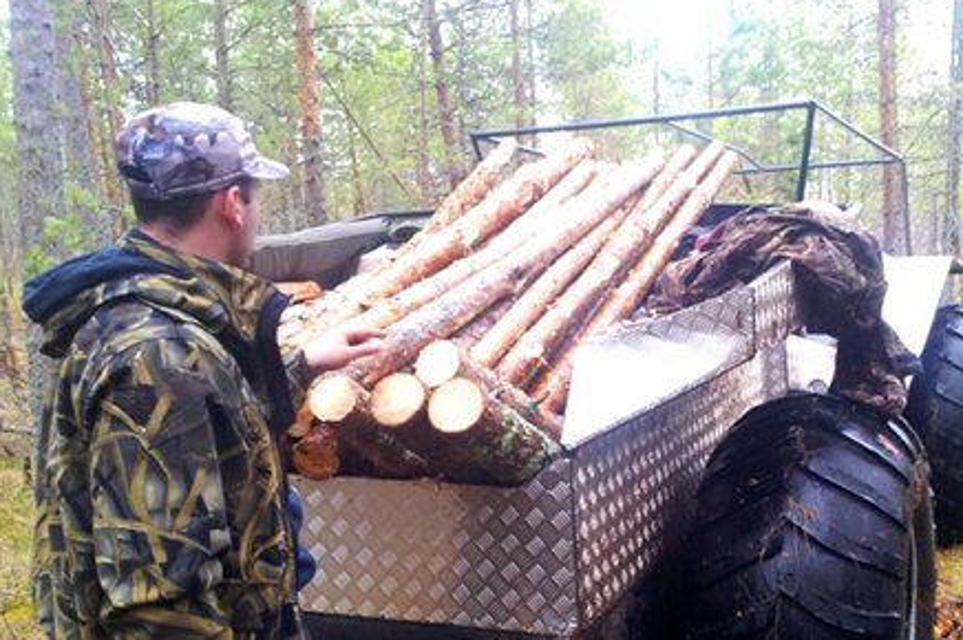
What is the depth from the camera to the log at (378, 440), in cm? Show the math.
Edges: (351, 412), (427, 476)
Real span across the line of sight ~ 22.2 cm
Span in pixels = sqrt((427 - 351)**2 + (476 - 412)**2) = 99 px
Focal length ~ 1020 px
Distance from the camera = focal length * real span / span in pixels = 1020 * 22.2 / 99 = 228.7 cm
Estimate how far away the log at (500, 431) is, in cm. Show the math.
Edges: (429, 393), (536, 475)
Real span across the line of sight ~ 28.9 cm
Span in pixels = sqrt((536 - 429)**2 + (475 - 393)**2) = 135 px
Distance from the camera = focal length * real span / span in pixels = 1020 * 28.9 / 135 = 218.4 cm
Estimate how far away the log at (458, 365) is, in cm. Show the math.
Edges: (413, 368), (562, 419)
Real span across the line of sight ~ 33.8 cm
Span in pixels = sqrt((562 - 413)**2 + (419 - 368)**2) = 157 px
Distance from the camera = focal length * real span / span in pixels = 1020 * 33.8 / 157 = 219.6 cm
